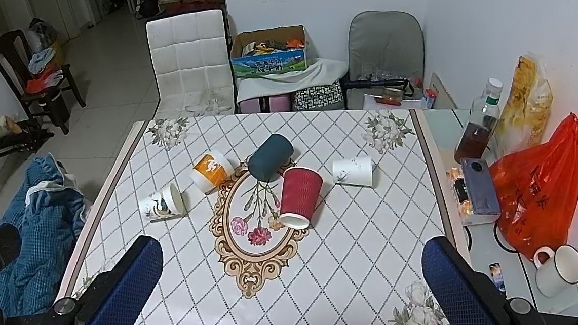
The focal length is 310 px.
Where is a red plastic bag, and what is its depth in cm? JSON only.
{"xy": [542, 185], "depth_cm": 48.8}
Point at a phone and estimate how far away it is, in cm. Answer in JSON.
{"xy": [479, 185], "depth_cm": 61.8}
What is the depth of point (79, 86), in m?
2.627
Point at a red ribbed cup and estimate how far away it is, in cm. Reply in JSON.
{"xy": [299, 196], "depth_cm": 63.7}
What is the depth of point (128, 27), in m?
3.666
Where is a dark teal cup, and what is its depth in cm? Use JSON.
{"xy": [269, 156], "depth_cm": 72.5}
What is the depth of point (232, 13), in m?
1.458
